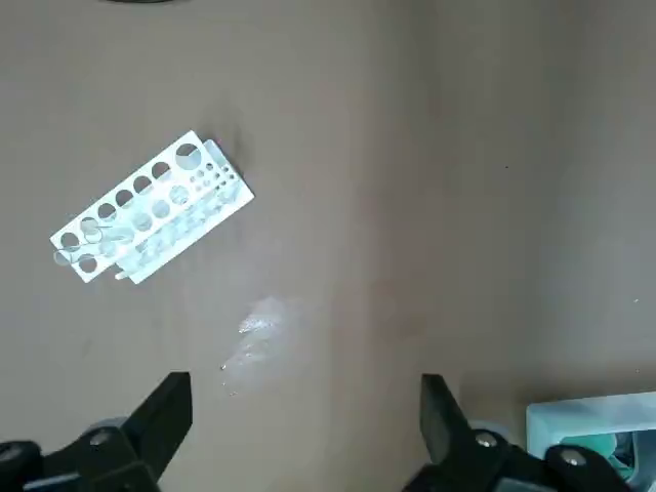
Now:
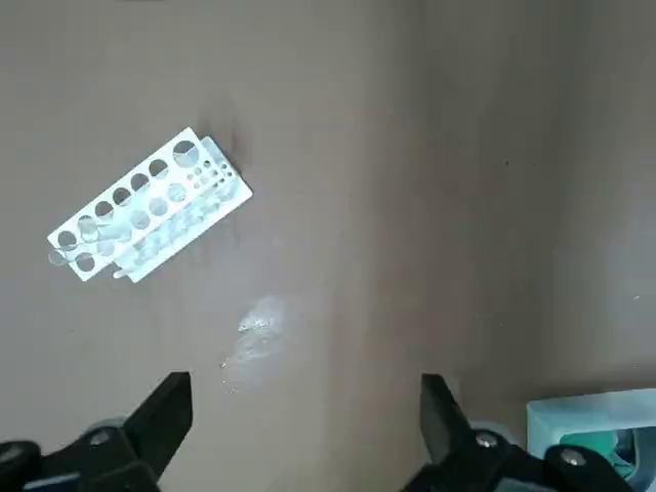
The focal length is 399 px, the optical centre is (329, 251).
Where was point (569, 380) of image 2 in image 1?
[568, 383]
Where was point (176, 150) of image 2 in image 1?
[179, 152]
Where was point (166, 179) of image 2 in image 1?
[168, 182]
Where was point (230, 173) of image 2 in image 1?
[232, 176]
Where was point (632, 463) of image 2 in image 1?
[632, 467]
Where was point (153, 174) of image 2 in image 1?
[155, 177]
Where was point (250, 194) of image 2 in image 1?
[252, 196]
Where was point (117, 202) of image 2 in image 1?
[119, 204]
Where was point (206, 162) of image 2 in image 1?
[208, 165]
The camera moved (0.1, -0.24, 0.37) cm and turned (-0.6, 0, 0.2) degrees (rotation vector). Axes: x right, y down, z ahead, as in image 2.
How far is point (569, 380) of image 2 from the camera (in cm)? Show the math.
In image 1: (568, 383)
Lens distortion: small
Corrected for the turn = (568, 383) rotated by (0.6, 0, -0.2) degrees = (568, 378)
Parallax in y = 378 - 380 = -2 px, too small to triangulate
Depth ≈ 62.5 cm
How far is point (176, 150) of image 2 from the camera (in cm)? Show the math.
In image 1: (179, 152)
Lens distortion: small
Corrected for the turn = (179, 152) rotated by (0.6, 0, -0.2) degrees = (178, 148)
Parallax in x = 178 - 176 = 2 px, too small to triangulate
Depth ≈ 48.4 cm
